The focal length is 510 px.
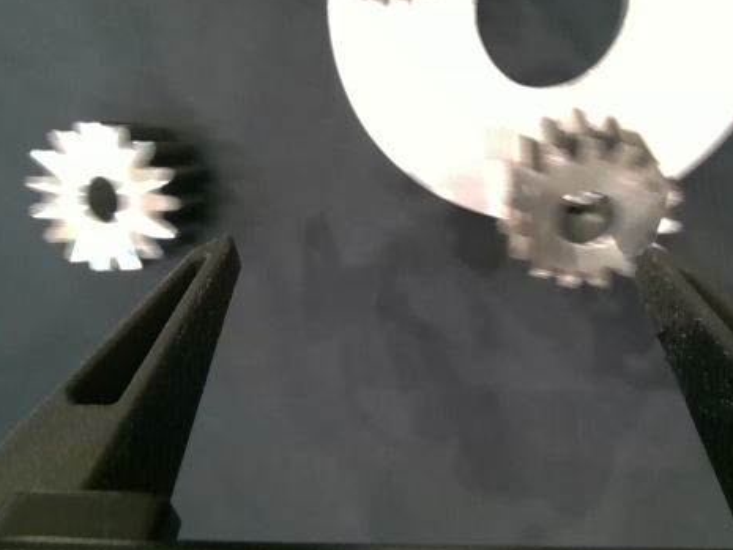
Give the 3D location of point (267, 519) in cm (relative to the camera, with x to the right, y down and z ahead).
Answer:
(-4.5, 11.2, 23.6)

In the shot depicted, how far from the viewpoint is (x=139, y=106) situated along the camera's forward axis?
195mm

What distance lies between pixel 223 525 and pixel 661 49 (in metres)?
0.262

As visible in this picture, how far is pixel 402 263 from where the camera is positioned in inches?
7.61

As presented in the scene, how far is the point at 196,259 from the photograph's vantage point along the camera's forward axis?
113 mm

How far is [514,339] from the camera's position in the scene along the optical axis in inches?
7.64

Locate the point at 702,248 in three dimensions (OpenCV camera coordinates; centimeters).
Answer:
(11.9, -0.9, 17.3)

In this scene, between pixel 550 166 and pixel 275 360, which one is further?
pixel 275 360

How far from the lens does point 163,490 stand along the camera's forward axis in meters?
0.086

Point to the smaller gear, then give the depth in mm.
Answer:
[587,204], 142 mm

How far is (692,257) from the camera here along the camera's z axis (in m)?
0.175

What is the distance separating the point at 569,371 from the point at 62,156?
0.197 metres

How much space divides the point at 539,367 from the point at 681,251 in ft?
0.218

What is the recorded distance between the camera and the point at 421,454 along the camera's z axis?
21.4cm

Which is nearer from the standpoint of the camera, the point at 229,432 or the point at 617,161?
the point at 617,161

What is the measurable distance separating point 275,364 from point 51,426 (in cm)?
14.1

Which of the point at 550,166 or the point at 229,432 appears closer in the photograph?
the point at 550,166

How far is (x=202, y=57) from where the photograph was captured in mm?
186
